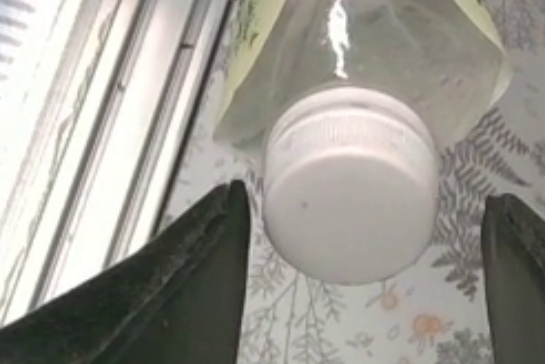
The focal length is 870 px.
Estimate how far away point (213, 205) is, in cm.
13.1
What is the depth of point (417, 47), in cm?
17.1
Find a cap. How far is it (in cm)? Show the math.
Location: (351, 198)
Opposite edges: (350, 89), (350, 282)
Span in pixels = 282 − 89 = 193 px
Physical span ≈ 3.3 cm
Distance from the camera = focal length × physical span ÷ span in pixels = 870 × 3.3 ÷ 193 = 14.9 cm
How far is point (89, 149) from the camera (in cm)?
49.0
